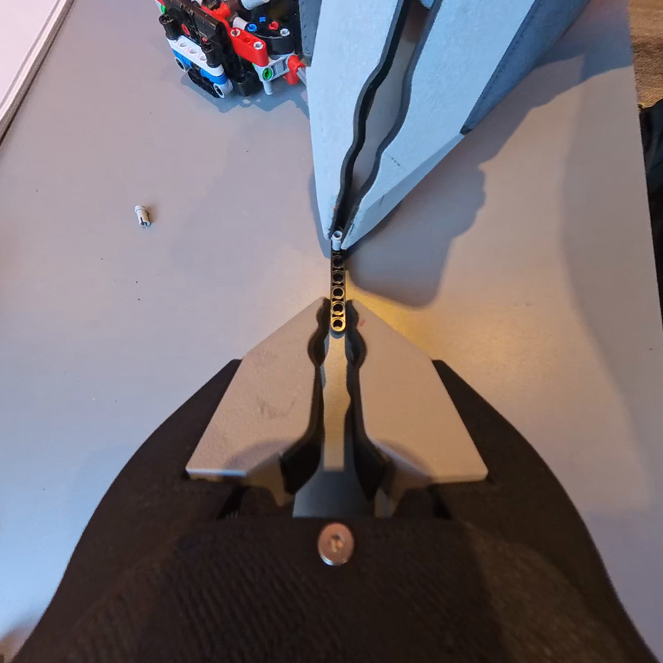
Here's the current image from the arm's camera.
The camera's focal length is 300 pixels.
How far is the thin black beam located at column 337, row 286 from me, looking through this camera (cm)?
Looks like 15.0 centimetres.
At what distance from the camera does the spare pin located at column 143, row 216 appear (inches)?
It's about 6.5 inches away.
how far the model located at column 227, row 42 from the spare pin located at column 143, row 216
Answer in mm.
Estimated: 101 millimetres.
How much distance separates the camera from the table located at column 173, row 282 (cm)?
I'd say 16.0 centimetres.
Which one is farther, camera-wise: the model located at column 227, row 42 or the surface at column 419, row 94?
It would be the model located at column 227, row 42.
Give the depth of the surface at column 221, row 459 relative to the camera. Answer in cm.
Estimated at 6.8 centimetres.
